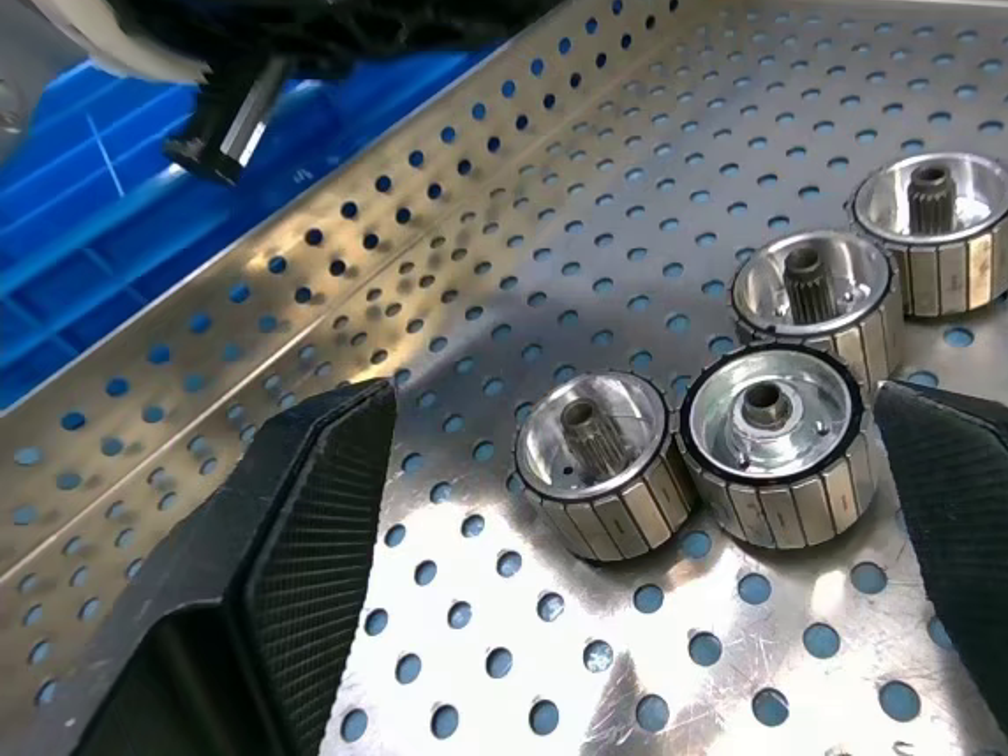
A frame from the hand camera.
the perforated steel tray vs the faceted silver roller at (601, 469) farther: the perforated steel tray
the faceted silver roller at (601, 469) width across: 3.1 cm
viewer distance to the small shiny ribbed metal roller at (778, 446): 12.7 cm
